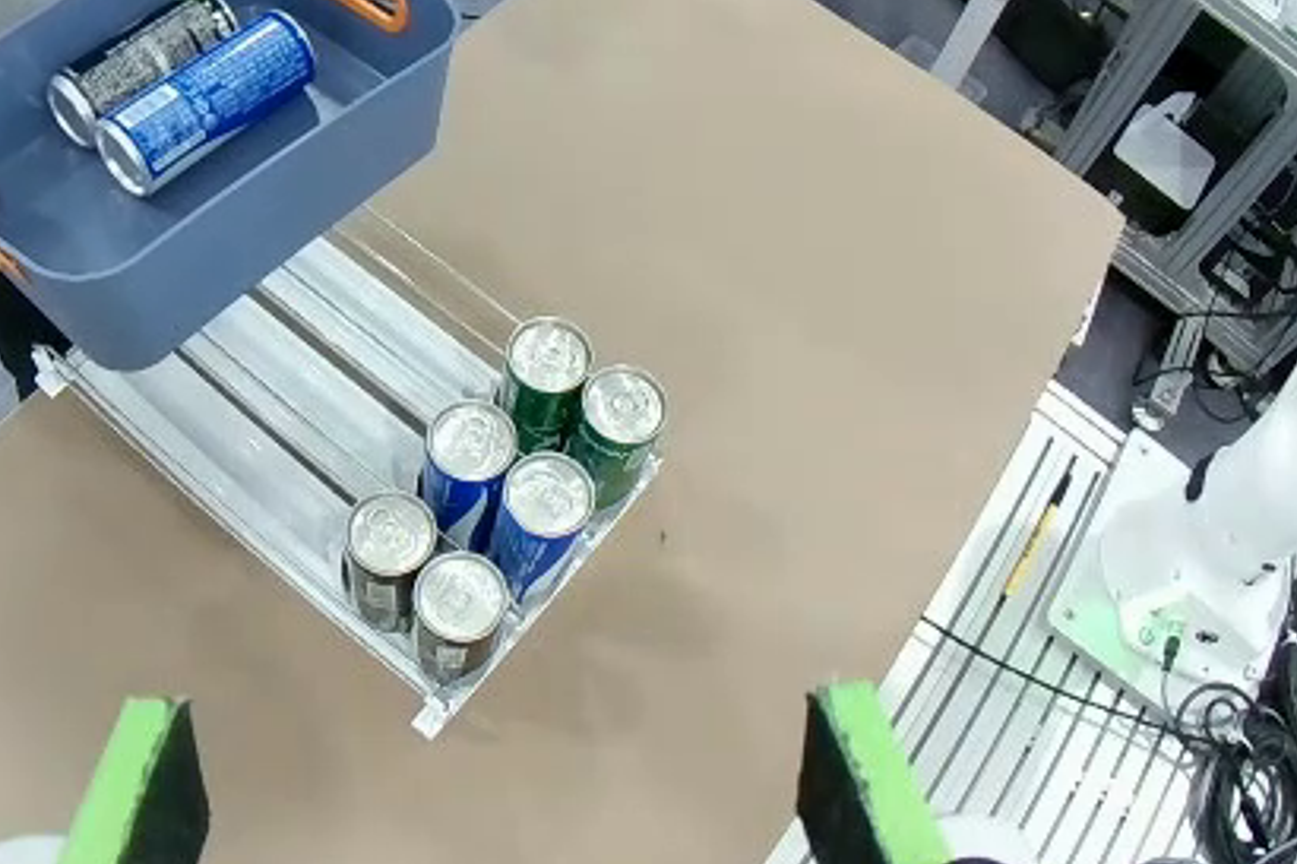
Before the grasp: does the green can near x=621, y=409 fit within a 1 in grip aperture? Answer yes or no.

no

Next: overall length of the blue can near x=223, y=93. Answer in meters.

0.138

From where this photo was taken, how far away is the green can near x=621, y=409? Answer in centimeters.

66.6

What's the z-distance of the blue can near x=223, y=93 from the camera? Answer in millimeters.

627

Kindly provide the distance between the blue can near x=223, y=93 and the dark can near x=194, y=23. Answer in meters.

0.060

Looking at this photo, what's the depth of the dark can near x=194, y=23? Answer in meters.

0.650

